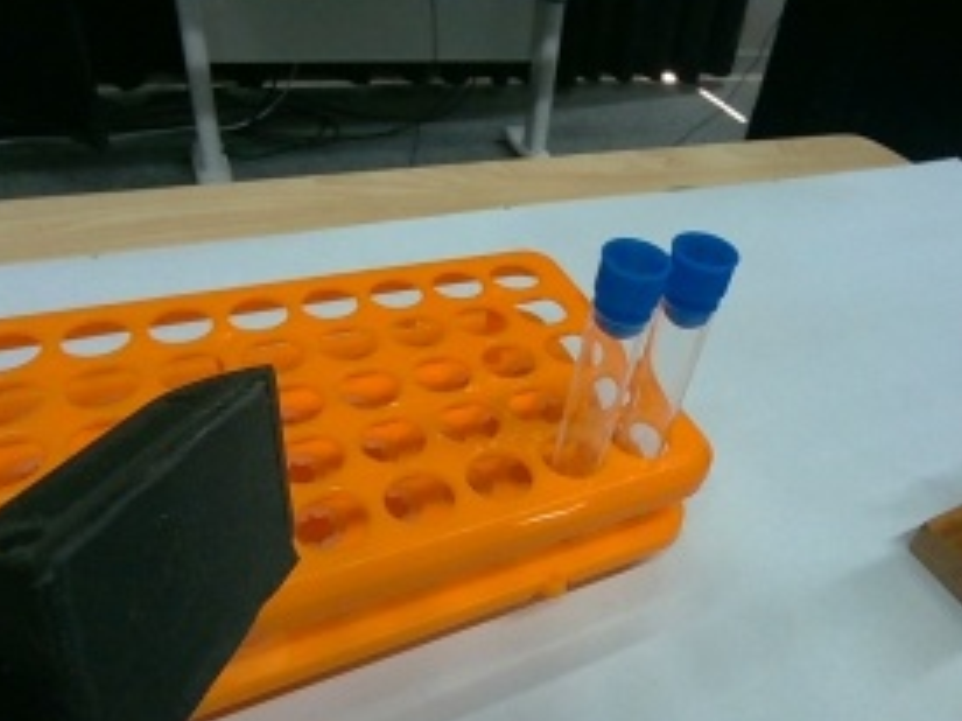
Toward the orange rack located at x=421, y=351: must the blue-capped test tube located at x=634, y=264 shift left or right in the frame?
left

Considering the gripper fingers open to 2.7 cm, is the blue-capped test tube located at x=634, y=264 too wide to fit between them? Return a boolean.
false

